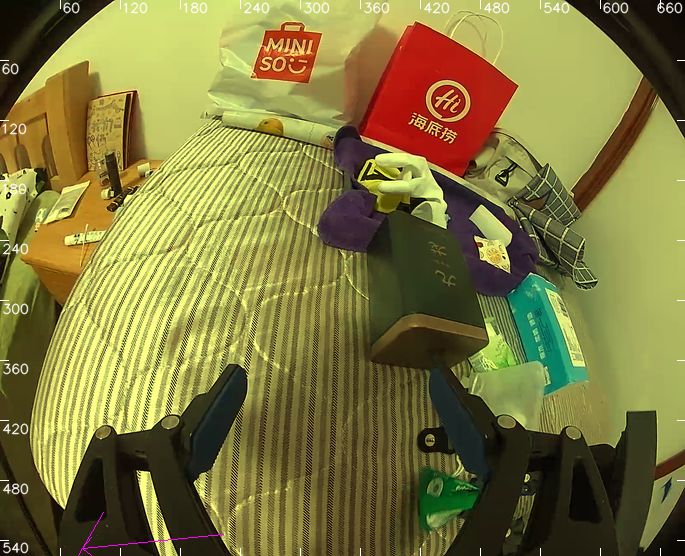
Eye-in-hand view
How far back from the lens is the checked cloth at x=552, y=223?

37.7 centimeters

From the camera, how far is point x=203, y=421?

7.1 centimeters

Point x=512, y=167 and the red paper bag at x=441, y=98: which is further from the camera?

Point x=512, y=167

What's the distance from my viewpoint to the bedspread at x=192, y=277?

19.2 centimeters

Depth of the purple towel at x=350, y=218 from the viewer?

24.1 centimeters

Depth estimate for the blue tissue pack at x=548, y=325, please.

24.6 centimeters

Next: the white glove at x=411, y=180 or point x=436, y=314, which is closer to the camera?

Point x=436, y=314

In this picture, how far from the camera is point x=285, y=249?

23.8 centimeters

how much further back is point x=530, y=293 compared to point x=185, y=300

10.1 centimeters

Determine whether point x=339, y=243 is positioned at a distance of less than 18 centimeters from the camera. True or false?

False

